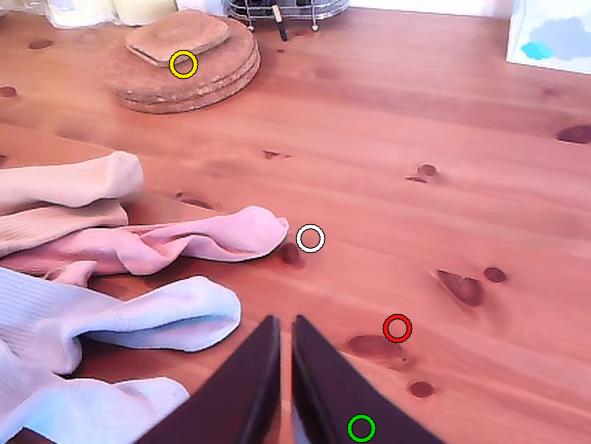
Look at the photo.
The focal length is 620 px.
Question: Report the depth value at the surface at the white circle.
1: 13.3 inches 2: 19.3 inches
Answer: 2

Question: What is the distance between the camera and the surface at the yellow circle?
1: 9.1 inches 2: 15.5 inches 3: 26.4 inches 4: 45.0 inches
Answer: 3

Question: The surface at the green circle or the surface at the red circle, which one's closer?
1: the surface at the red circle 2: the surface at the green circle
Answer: 2

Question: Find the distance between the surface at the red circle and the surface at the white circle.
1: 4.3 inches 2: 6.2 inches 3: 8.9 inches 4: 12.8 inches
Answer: 1

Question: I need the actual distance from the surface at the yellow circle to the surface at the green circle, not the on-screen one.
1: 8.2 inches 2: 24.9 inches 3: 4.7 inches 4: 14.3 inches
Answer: 2

